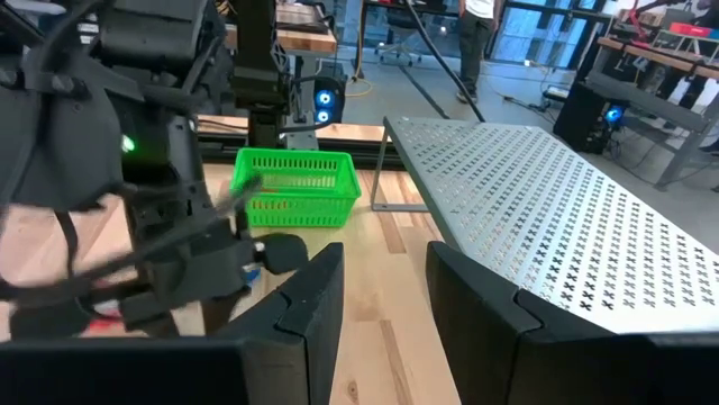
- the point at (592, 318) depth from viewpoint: 213 millimetres
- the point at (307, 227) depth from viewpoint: 463 millimetres
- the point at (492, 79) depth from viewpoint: 4412 millimetres
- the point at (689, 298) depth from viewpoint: 242 millimetres
